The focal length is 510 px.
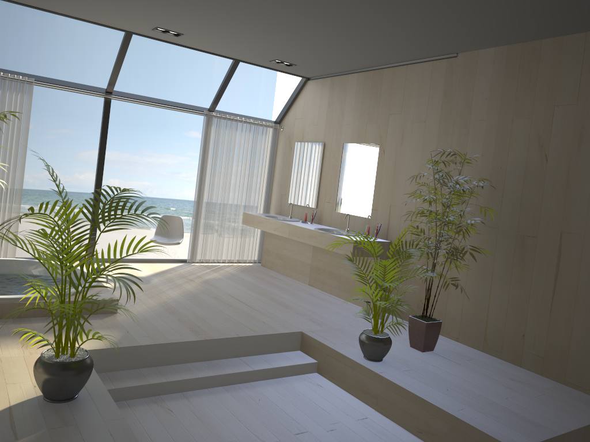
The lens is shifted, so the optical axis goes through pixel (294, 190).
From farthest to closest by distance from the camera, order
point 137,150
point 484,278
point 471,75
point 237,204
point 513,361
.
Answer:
point 137,150
point 237,204
point 471,75
point 484,278
point 513,361

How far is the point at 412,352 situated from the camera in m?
4.29

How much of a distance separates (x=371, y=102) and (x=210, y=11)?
7.36 ft

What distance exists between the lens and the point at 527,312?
422 centimetres

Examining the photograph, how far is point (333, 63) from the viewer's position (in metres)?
6.09

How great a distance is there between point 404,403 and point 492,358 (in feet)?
4.29

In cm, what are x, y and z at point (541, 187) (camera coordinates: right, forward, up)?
(204, 422, 2)

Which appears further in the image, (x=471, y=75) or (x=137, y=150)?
(x=137, y=150)

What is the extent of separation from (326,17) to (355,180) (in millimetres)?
2255

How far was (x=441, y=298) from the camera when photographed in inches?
195

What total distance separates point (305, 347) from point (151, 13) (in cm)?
345

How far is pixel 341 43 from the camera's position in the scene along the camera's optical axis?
5178 mm

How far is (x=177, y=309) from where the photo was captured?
4729mm

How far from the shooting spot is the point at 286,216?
7.31 metres

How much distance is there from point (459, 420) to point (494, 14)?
114 inches

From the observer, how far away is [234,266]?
7.23 metres

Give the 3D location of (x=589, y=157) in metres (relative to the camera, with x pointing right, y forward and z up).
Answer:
(2.27, 3.92, 0.25)

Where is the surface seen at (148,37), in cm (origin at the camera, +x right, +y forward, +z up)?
(-167, 584, 176)

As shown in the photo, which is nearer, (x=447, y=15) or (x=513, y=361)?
(x=447, y=15)

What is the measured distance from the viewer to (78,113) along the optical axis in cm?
1562

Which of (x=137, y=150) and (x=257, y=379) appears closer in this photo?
(x=257, y=379)

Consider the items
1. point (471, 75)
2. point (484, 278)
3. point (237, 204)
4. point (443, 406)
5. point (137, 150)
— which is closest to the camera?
point (443, 406)

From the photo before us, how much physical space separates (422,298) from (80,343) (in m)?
3.20
